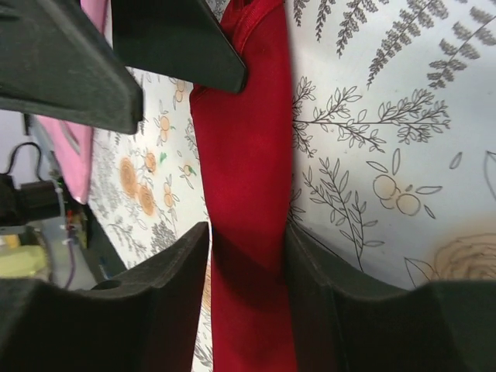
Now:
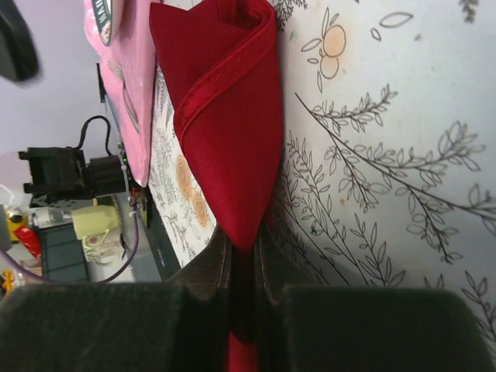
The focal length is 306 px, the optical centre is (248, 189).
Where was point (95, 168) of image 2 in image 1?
[27, 192]
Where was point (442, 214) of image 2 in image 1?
[305, 129]
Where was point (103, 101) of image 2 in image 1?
[28, 133]
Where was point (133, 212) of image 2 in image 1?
[68, 240]
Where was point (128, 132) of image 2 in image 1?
[64, 153]
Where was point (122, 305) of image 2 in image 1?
on the gripper
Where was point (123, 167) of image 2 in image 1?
[58, 190]
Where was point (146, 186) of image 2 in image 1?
[85, 203]
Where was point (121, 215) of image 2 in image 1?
[49, 253]
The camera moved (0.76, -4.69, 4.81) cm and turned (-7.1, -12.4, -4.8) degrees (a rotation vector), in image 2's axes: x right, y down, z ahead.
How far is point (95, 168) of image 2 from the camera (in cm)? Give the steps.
Same point in image 1: (27, 192)
Lens distortion: small
With the camera's turn undone = (27, 192) rotated by (7.1, 12.4, 4.8) degrees = (116, 142)
Disparity in y = 142 - 168 = -26 px
Pixels from centre = 142 - 189 = -47 px
Depth = (focal length · move down - pixels from centre · move ahead) / disparity = (306 · (-4.69) - (-47) · 4.81) / (-26) = (-1435.14 - (-226.07)) / (-26) = -1209.07 / (-26) = 46.5 cm
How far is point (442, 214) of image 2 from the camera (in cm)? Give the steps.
Same point in image 1: (305, 129)
Lens distortion: small
With the camera's turn undone = (305, 129) rotated by (7.1, 12.4, 4.8) degrees = (388, 91)
Disparity in y = 91 - 214 = -123 px
Pixels from centre = 91 - 189 = -98 px
Depth = (focal length · move down - pixels from centre · move ahead) / disparity = (306 · (-4.69) - (-98) · 4.81) / (-123) = (-1435.14 - (-471.38)) / (-123) = -963.76 / (-123) = 7.8 cm
